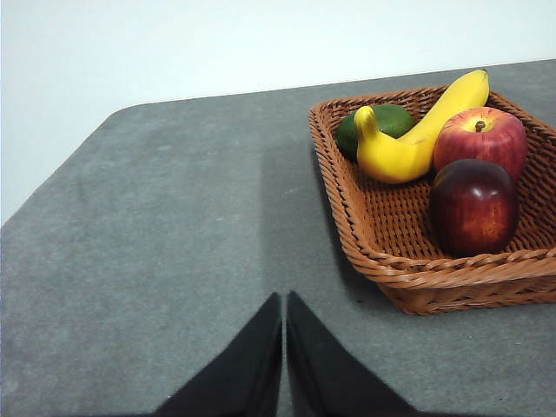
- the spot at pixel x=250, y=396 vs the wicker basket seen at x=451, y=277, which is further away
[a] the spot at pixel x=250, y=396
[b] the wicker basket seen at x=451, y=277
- [b] the wicker basket seen at x=451, y=277
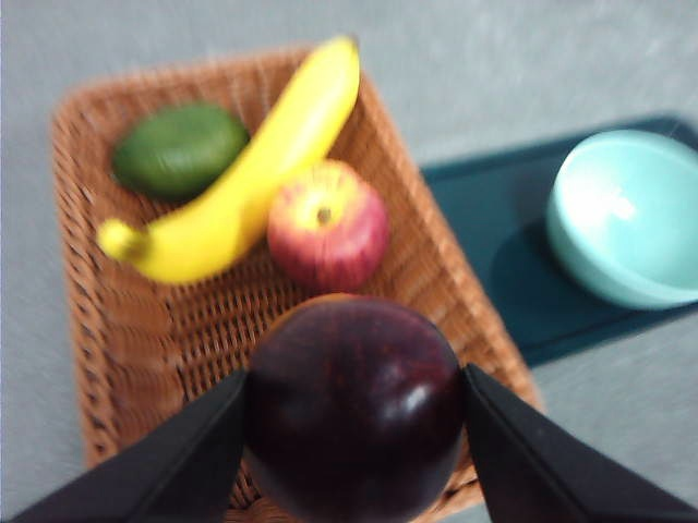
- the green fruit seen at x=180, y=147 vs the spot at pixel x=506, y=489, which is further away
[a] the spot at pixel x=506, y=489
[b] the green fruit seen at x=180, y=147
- [b] the green fruit seen at x=180, y=147
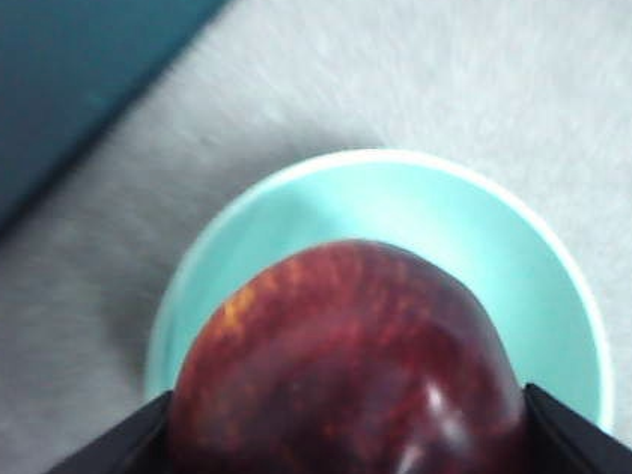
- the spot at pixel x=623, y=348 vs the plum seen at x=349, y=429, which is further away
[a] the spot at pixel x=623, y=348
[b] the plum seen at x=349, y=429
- [a] the spot at pixel x=623, y=348
